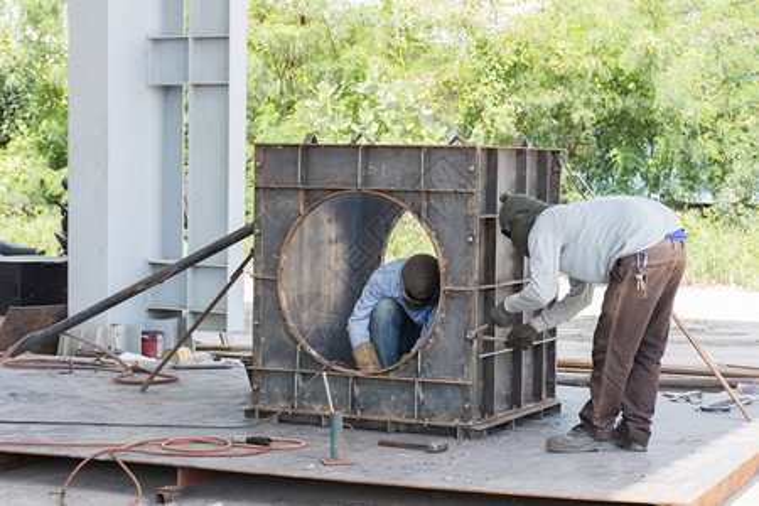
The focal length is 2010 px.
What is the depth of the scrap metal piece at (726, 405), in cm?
1421.5
